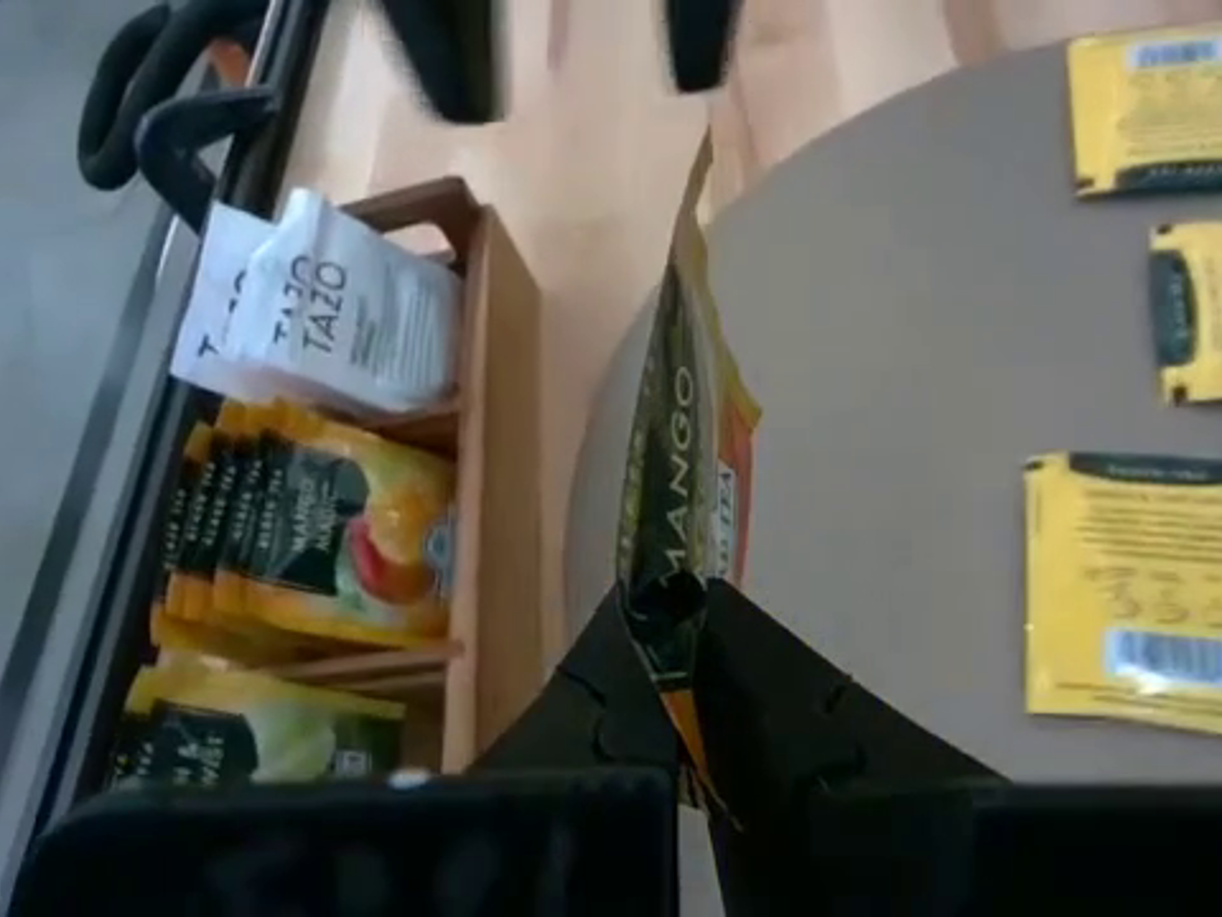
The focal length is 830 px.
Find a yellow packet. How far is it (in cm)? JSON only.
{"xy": [1169, 602], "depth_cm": 21.2}
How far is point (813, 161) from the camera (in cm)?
32.2
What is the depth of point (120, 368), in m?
1.713
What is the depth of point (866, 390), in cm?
27.1
